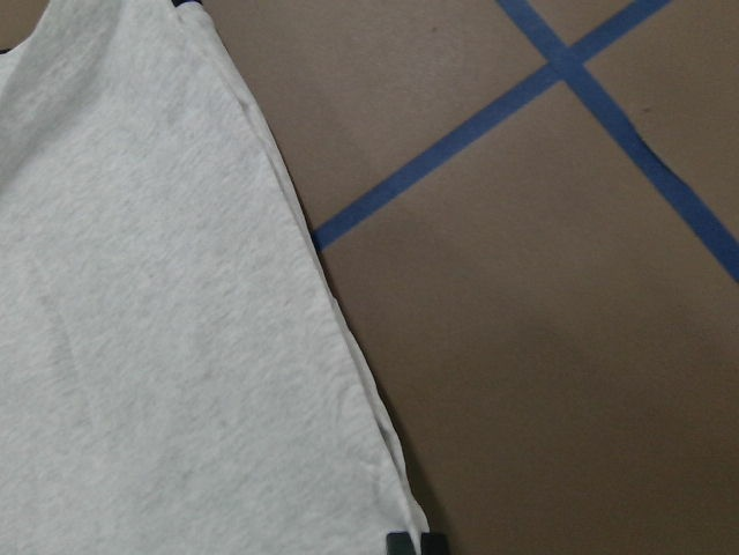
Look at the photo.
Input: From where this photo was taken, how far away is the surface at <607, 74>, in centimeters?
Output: 21.9 cm
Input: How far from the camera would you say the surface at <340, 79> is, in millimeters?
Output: 251 mm
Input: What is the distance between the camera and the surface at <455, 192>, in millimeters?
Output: 227 mm
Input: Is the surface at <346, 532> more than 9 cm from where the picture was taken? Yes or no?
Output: yes
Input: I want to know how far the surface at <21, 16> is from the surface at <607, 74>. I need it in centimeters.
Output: 32.6 cm
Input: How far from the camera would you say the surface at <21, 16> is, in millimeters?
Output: 314 mm
